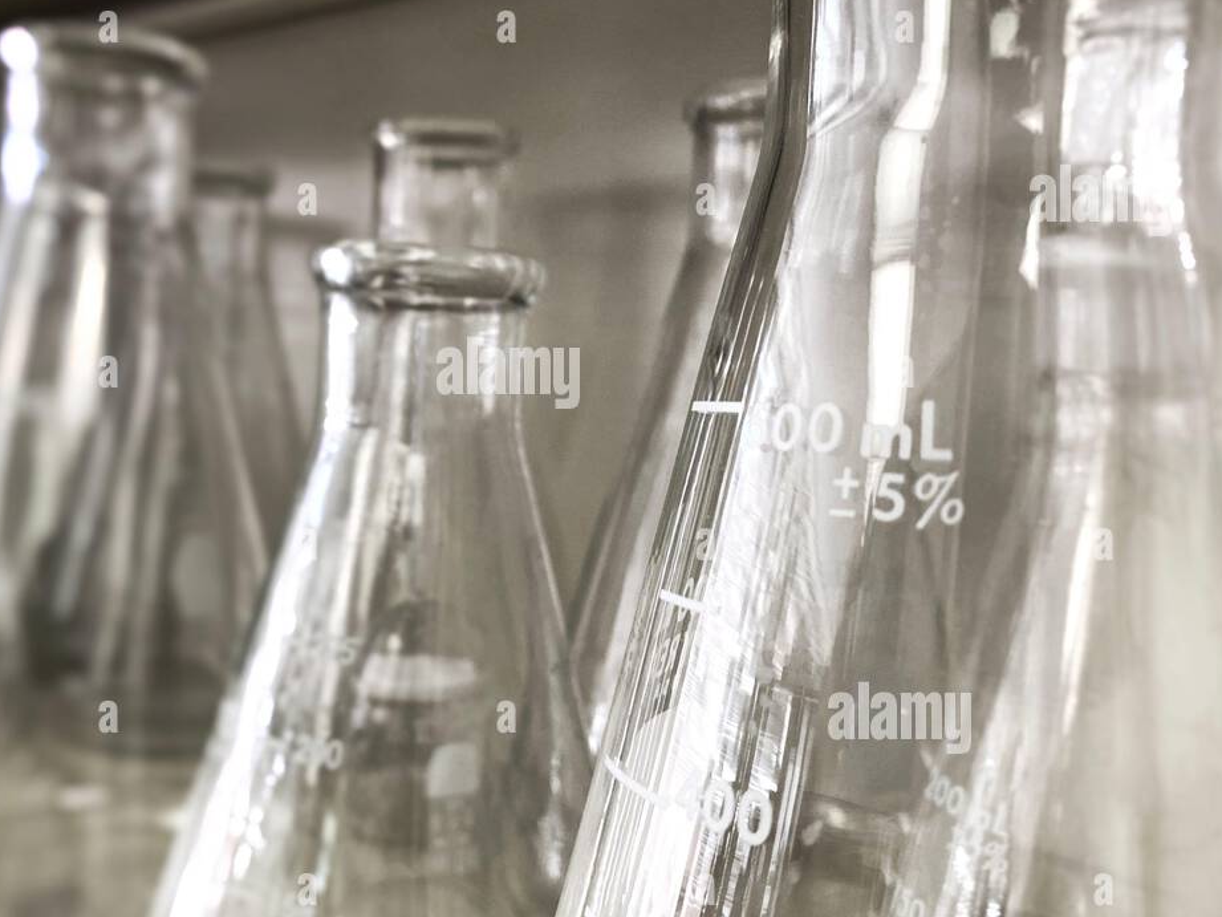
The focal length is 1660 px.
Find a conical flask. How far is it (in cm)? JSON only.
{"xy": [44, 569], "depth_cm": 31.5}
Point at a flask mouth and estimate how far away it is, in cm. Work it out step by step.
Pixel: (426, 275)
Edge pixels: (312, 268), (543, 282)
Apparent size = √((543 − 312)² + (282 − 268)²) = 231 px
True size ≈ 3.1 cm
Distance = focal length × true size ÷ apparent size = 1660 × 3.1 ÷ 231 = 22.3 cm
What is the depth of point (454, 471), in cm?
23.2
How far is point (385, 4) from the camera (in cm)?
25.8
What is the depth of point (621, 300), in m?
0.222
